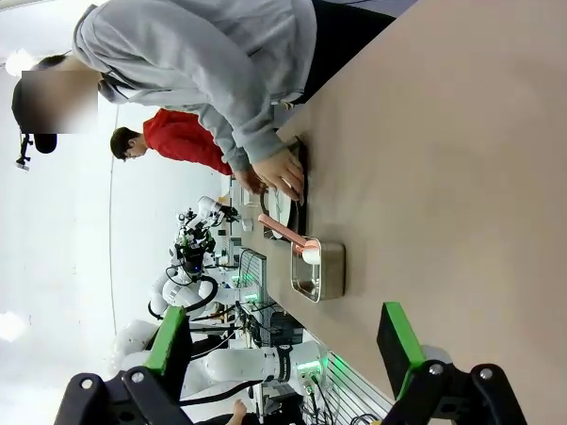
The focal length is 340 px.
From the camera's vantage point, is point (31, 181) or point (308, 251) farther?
point (31, 181)

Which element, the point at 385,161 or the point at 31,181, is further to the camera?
the point at 31,181

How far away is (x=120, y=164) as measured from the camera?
421.6cm

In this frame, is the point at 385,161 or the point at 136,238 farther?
the point at 136,238

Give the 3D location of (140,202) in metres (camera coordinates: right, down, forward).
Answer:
(-1.911, -0.147, 4.324)

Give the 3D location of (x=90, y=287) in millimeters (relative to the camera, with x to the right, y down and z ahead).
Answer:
(-2575, 987, 3999)

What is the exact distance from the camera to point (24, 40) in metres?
3.349

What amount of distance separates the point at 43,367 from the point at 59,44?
4544 millimetres

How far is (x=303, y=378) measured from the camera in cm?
103.9

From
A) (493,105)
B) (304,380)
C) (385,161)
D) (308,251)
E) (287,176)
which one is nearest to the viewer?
(493,105)

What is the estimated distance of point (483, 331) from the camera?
30.6 centimetres

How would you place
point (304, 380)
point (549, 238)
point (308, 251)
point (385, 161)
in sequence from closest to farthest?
point (549, 238), point (385, 161), point (308, 251), point (304, 380)

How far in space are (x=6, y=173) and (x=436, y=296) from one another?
516.9 centimetres

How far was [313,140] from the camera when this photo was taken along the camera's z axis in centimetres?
82.1

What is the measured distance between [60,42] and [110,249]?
119.52 inches

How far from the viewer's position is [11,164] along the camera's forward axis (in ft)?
11.883

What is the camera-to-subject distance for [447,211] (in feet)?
1.238

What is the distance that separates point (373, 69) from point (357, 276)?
0.365 metres

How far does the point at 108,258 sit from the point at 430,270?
451.9 cm

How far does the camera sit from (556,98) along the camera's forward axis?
0.223 meters

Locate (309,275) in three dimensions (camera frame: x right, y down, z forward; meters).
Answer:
(0.060, 0.147, 0.787)

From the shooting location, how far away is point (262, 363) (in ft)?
3.372

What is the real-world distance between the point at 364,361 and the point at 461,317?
0.255 metres
